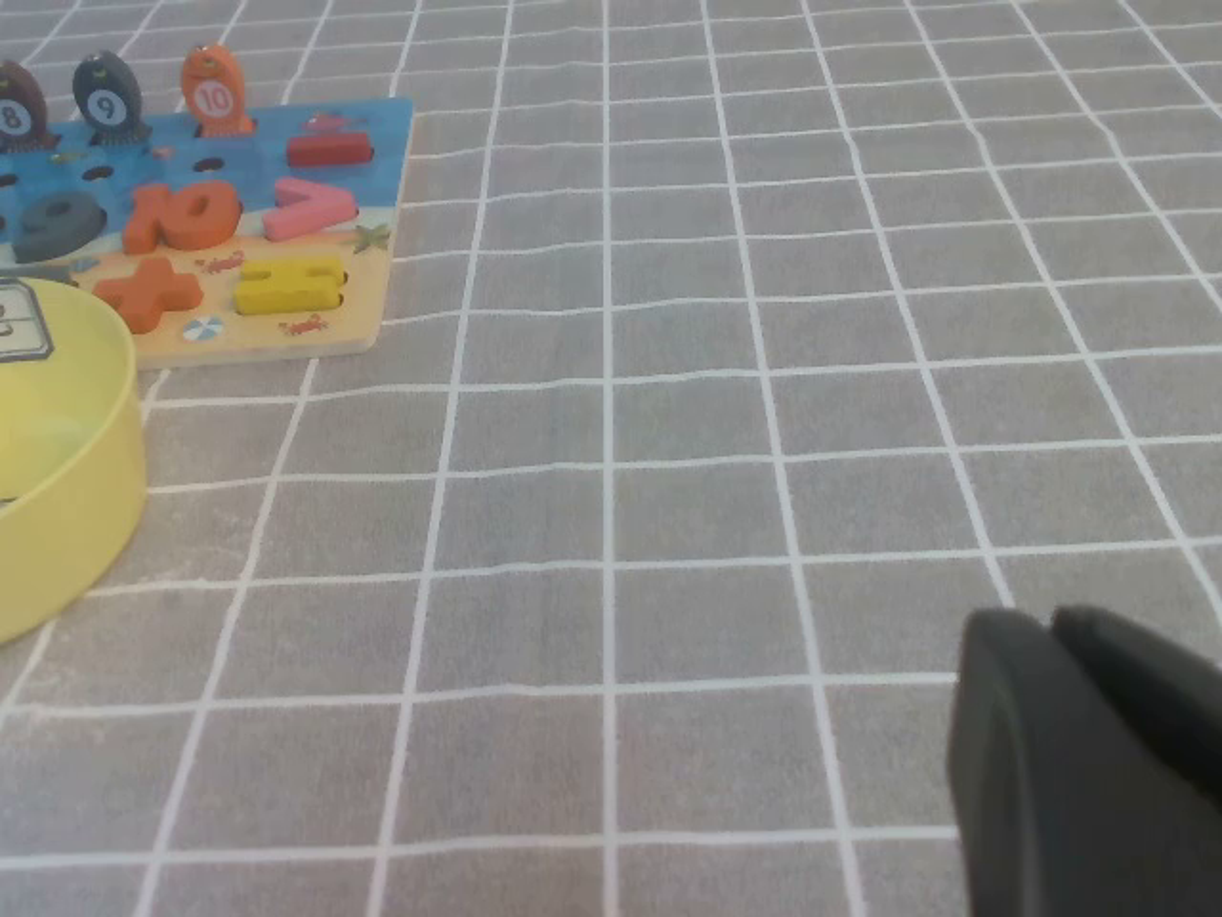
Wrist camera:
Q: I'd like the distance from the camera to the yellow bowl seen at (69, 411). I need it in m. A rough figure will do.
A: 0.35 m.
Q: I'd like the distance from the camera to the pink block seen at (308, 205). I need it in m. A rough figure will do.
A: 0.43 m.
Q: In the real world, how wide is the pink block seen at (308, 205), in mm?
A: 29 mm.
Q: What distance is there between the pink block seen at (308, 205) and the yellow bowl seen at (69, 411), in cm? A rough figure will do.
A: 12 cm.
